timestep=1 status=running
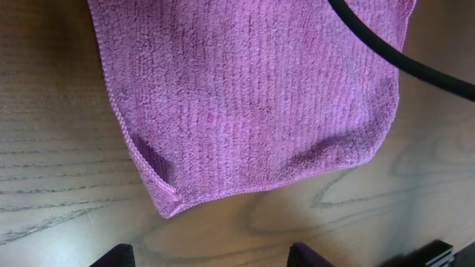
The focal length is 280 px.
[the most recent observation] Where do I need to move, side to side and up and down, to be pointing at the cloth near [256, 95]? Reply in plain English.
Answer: 38 millimeters to the right and 20 millimeters up to line up with the cloth near [256, 95].
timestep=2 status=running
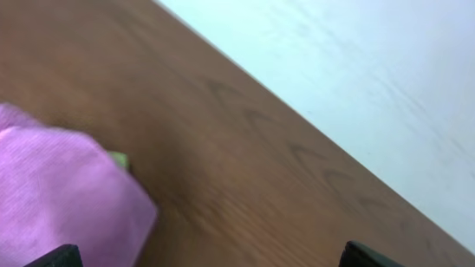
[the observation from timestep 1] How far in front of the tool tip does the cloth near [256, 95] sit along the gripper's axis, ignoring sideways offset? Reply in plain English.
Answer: 140 millimeters ahead.
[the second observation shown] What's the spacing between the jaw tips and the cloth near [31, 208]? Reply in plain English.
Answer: About 153 millimeters.
